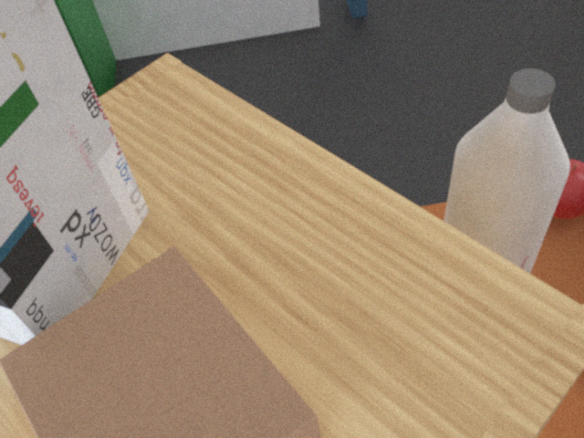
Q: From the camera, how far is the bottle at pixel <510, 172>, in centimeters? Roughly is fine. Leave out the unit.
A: 45
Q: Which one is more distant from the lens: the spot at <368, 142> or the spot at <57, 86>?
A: spot at <368, 142>
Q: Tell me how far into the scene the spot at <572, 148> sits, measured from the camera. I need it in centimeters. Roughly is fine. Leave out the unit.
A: 170
